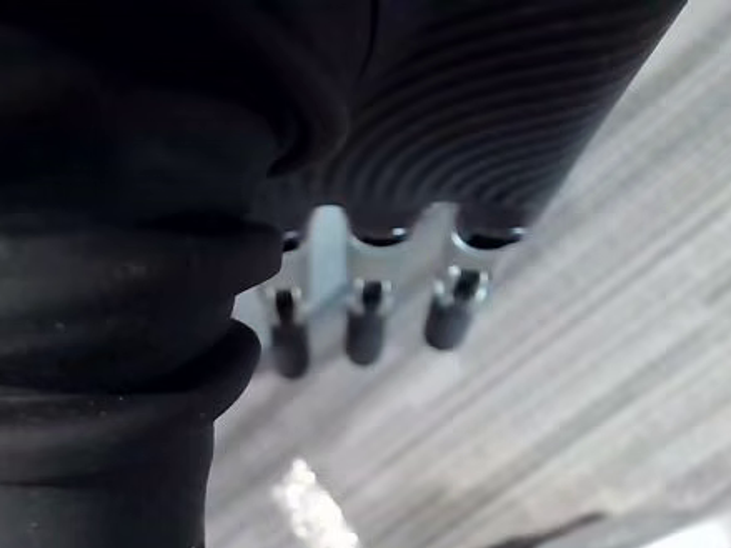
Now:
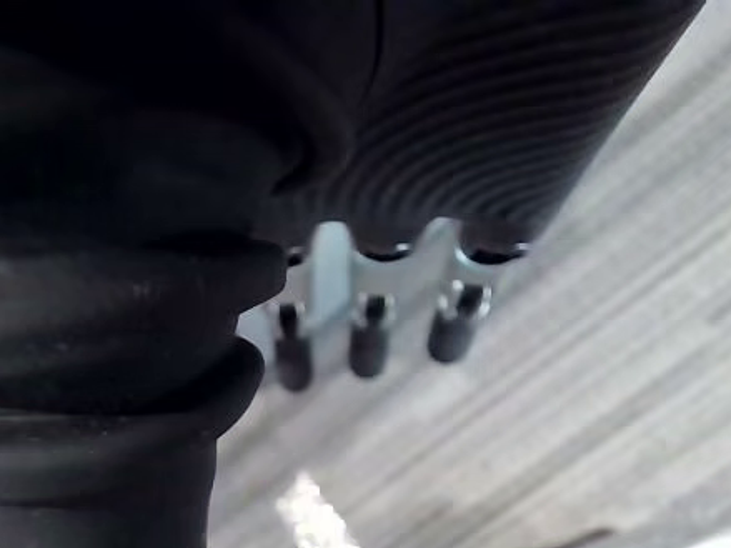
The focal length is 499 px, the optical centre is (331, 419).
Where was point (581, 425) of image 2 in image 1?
[576, 409]
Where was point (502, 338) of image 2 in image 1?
[496, 322]
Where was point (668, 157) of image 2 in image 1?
[667, 132]
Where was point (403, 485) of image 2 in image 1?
[398, 471]
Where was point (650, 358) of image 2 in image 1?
[645, 341]
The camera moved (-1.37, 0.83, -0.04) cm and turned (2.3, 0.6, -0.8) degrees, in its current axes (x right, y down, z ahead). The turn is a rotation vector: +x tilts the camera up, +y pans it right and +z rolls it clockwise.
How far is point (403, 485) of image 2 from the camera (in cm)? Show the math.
Same point in image 1: (398, 471)
Lens distortion: small
Corrected for the turn = (398, 471) rotated by (-2.3, -0.6, 0.8) degrees = (392, 492)
Parallax in x = 392 − 403 = -11 px
Pixels from centre = 392 − 331 = 61 px
Depth = (focal length × move right − pixels from centre × move ahead) / parallax = (499 × (-1.37) − 61 × (-0.04)) / (-11) = (-683.63 − (-2.44)) / (-11) = -681.19 / (-11) = 61.9 cm
